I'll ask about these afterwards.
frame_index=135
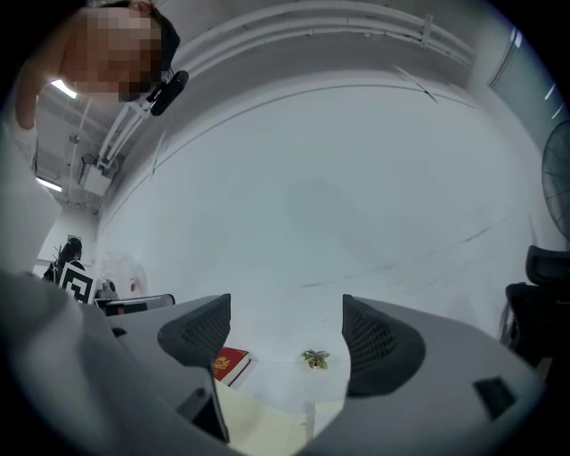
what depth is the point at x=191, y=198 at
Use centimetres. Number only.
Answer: 66.9
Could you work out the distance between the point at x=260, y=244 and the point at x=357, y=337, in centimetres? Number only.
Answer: 46.7
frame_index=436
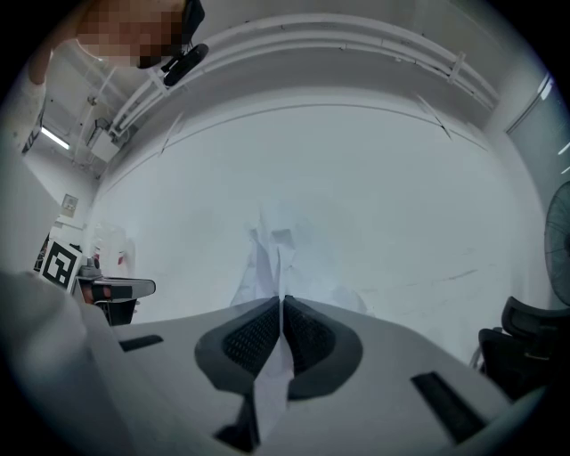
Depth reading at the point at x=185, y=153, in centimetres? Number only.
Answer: 79.4
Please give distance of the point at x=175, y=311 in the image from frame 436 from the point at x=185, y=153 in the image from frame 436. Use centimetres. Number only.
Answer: 103.8
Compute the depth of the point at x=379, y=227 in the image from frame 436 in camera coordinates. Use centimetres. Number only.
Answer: 45.4
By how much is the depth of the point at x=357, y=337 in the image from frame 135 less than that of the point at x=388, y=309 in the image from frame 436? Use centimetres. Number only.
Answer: 30.7
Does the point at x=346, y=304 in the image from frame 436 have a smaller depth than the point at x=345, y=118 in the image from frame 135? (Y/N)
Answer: Y
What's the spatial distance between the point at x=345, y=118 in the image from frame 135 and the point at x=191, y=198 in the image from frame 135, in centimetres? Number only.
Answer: 93.4
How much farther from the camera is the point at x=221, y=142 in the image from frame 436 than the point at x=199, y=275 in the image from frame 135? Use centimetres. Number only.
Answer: 19.4
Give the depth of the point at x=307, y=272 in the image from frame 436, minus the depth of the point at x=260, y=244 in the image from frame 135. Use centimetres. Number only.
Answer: -6.9
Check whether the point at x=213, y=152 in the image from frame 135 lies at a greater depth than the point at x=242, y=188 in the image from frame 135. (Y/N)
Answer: Y
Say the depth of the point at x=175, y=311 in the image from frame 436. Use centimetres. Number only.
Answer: 49.2
